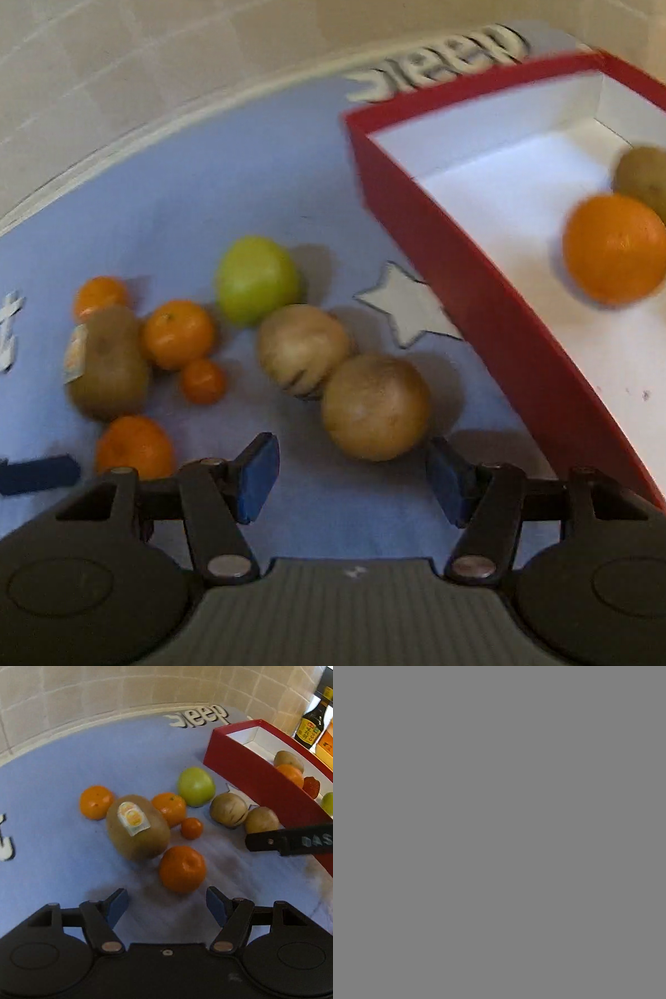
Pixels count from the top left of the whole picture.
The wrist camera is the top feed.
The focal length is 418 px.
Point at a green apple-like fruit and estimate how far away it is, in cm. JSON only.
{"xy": [257, 279], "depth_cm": 19.2}
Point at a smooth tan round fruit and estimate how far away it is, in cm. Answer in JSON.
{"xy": [375, 406], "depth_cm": 14.8}
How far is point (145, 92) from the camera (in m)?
0.30
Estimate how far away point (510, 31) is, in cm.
28.9
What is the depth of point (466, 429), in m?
0.17
